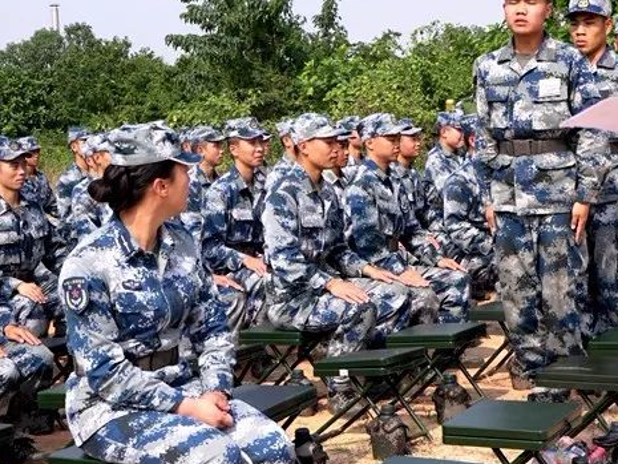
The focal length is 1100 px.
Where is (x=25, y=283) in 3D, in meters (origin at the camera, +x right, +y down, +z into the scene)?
(-2.00, 0.37, 7.93)

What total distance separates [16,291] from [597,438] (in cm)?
420

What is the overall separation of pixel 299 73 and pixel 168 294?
20861 mm

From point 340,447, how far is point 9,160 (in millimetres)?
3428

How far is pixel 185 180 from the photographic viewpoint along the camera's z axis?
467 cm

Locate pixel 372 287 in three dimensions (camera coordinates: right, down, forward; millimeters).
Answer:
(449, 389, 7658)

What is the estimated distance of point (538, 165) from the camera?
6.62 m

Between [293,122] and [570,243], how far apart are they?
2.20m

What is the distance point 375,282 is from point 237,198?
213cm

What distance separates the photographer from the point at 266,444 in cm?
453

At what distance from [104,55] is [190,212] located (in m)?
36.4

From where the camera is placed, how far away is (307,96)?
77.9 feet

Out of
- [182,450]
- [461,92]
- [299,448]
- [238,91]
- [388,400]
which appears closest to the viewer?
[182,450]

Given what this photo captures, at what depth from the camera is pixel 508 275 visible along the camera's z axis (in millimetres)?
6909

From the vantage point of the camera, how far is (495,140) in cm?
682

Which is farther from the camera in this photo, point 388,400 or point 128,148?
point 388,400

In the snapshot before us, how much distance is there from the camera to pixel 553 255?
6.72 metres

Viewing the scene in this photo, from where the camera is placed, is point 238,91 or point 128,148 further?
point 238,91

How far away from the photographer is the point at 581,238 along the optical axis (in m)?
6.79

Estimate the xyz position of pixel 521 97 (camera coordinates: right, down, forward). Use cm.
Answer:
(129, -82, 660)

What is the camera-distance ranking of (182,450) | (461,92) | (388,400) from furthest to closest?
(461,92)
(388,400)
(182,450)

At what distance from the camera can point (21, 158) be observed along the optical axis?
8727mm

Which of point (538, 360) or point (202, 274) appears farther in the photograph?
point (538, 360)
